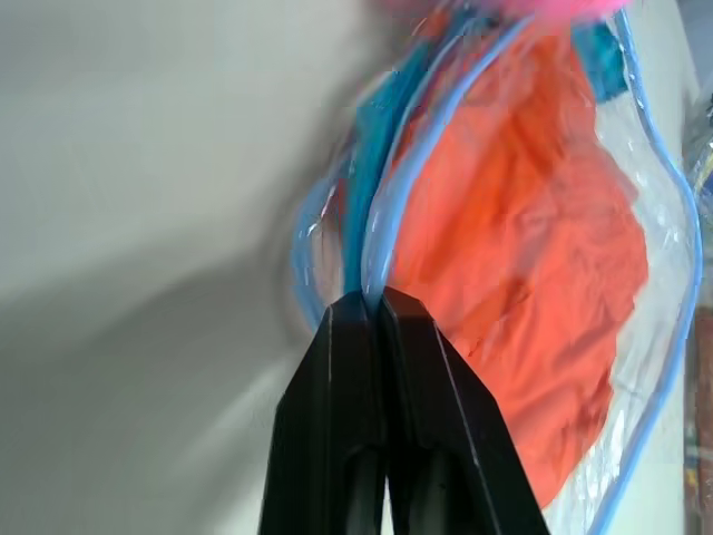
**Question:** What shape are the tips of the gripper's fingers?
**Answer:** Tapered and narrow

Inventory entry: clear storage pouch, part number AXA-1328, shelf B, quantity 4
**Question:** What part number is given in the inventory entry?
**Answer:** AXA-1328

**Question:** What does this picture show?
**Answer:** A black gripper holds the light blue edge of a clear plastic pouch with orange-red and teal material in it, above a pale surface.

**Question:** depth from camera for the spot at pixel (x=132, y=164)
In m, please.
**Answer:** Approx. 0.095 meters

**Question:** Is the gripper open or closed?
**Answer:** It is closed on the edge of the pouch.

